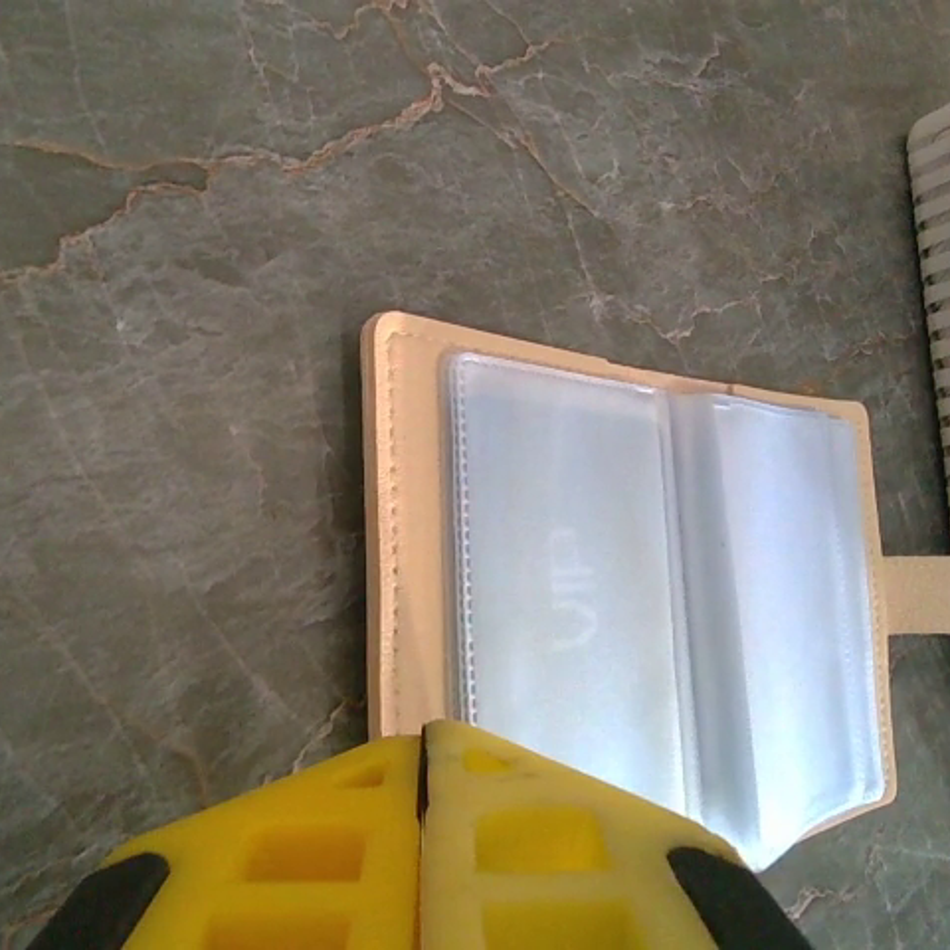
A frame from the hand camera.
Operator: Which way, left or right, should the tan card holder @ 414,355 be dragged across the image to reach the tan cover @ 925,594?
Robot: Right.
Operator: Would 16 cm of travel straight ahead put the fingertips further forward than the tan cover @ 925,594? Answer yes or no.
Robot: Yes.
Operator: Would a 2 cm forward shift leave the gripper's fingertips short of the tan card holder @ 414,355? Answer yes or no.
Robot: Yes.
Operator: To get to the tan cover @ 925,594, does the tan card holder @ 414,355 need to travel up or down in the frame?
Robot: Down.
